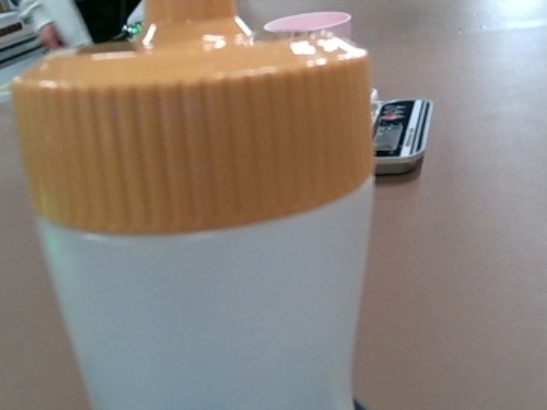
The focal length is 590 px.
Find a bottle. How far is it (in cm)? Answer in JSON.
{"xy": [199, 151], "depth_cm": 6.5}
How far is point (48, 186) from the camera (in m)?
0.07
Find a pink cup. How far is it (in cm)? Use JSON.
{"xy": [285, 26], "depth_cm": 51.0}
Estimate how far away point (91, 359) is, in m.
0.08
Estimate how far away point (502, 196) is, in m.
0.43
